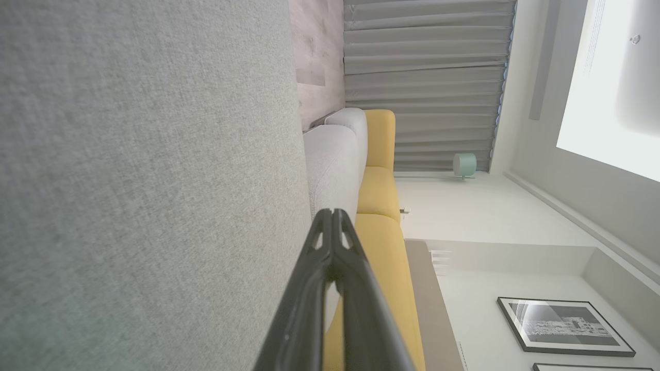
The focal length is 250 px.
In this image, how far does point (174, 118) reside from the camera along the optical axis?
13.1 centimetres

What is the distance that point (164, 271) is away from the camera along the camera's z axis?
128 mm

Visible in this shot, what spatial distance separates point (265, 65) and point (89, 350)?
23.6cm

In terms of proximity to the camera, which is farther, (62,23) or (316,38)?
(316,38)

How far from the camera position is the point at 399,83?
3.338 m

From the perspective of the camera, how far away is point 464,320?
1620 mm

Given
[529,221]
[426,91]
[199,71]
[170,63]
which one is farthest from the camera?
[426,91]

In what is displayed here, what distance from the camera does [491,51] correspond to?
3035 millimetres

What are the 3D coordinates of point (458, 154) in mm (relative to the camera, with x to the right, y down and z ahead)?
(1667, -552, 3241)

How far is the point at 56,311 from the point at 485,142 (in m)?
4.134

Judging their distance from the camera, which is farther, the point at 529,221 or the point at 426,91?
the point at 426,91

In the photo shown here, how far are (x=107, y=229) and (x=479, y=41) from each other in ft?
13.092

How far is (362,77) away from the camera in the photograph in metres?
3.381

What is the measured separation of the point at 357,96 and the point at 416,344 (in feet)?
10.607

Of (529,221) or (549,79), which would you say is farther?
(549,79)

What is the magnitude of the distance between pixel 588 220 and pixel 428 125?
2.027 m

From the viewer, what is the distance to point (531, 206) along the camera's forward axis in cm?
250.1

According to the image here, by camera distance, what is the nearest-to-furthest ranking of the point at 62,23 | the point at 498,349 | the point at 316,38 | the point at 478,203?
1. the point at 62,23
2. the point at 498,349
3. the point at 316,38
4. the point at 478,203

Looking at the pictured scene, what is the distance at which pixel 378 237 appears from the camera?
1499 mm

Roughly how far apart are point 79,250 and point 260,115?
16.5cm

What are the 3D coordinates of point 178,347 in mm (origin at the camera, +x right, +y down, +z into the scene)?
(-84, 84, 137)

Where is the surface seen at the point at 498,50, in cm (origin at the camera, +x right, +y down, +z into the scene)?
(208.4, -181.1, 301.5)

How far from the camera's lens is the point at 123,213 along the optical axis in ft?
0.351
